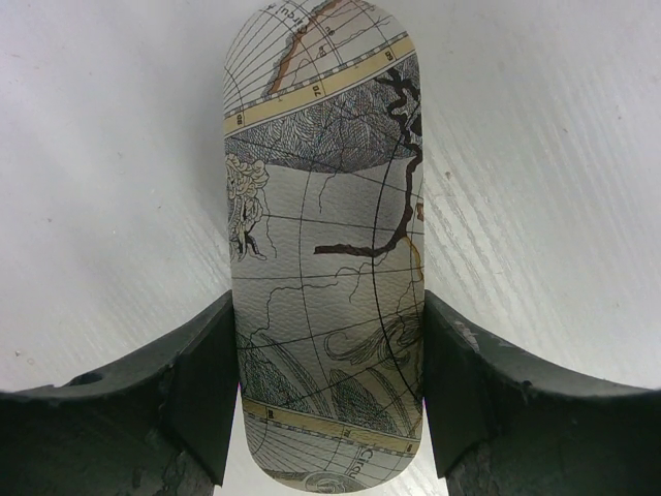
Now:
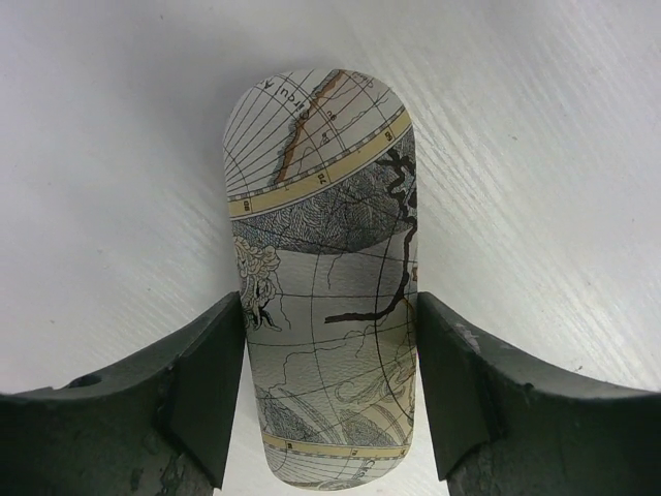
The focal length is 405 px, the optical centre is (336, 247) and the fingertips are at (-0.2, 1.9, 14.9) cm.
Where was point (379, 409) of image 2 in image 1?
[377, 376]
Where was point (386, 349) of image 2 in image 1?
[386, 296]
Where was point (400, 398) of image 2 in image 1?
[403, 367]
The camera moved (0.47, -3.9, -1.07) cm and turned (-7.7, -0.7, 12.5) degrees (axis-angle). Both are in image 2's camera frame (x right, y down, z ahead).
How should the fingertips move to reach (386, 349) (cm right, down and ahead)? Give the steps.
Same point in image 1: (386, 296)
Lens distortion: small
Without the rotation = (386, 296) rotated by (7.7, 0.7, -12.5) degrees = (394, 229)
Disparity in y = 229 - 349 = -120 px
Pixels from centre = 229 - 247 = -18 px
Depth = (focal length · move down - pixels from centre · move ahead) / disparity = (405 · (-3.9) - (-18) · (-1.07)) / (-120) = (-1579.5 - 19.26) / (-120) = -1598.76 / (-120) = 13.3 cm
Right of the camera = (x - centre x) · depth / focal length = (386 - 336) · 13.3 / 405 = 1.6 cm
Down from the camera = (y - centre y) · depth / focal length = (349 - 247) · 13.3 / 405 = 3.3 cm
Offset = (right, down, depth) - fingertips = (1.6, 3.3, 13.3) - (-0.2, 1.9, 14.9) = (1.8, 1.4, -1.6) cm
If I closed now, would that point be between the fingertips? yes
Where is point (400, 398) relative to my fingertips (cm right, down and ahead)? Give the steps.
Same point in image 1: (403, 367)
Lens distortion: small
Without the rotation = (403, 367) rotated by (7.7, 0.7, -12.5) degrees = (424, 293)
Disparity in y = 293 - 398 = -105 px
Pixels from centre = 293 - 247 = 46 px
Depth = (focal length · move down - pixels from centre · move ahead) / disparity = (405 · (-3.9) - 46 · (-1.07)) / (-105) = (-1579.5 - (-49.22)) / (-105) = -1530.28 / (-105) = 14.6 cm
Right of the camera = (x - centre x) · depth / focal length = (400 - 336) · 14.6 / 405 = 2.3 cm
Down from the camera = (y - centre y) · depth / focal length = (398 - 247) · 14.6 / 405 = 5.4 cm
Offset = (right, down, depth) - fingertips = (2.3, 5.4, 14.6) - (-0.2, 1.9, 14.9) = (2.5, 3.5, -0.3) cm
If I closed now, would that point be between the fingertips? no
